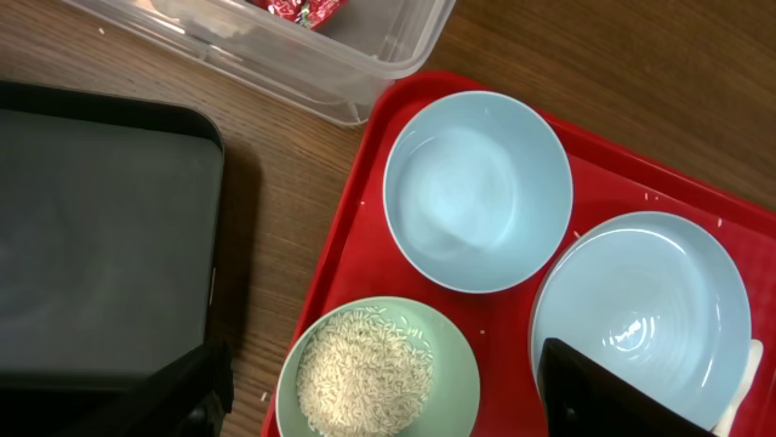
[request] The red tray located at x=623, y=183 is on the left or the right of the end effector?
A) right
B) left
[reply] A
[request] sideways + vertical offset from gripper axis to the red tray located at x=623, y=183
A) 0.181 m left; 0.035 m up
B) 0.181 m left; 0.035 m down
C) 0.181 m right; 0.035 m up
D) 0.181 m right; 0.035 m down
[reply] D
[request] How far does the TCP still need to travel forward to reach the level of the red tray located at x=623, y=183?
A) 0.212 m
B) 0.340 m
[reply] A
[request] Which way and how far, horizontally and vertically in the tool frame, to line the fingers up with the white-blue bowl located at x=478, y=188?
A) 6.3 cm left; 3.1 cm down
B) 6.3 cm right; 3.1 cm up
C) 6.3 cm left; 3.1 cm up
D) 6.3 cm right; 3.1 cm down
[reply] D
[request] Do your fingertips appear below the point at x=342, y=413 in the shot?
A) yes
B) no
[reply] B
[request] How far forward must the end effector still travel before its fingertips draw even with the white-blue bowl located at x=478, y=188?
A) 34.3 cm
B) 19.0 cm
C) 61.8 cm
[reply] B
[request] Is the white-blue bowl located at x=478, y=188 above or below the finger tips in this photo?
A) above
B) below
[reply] A
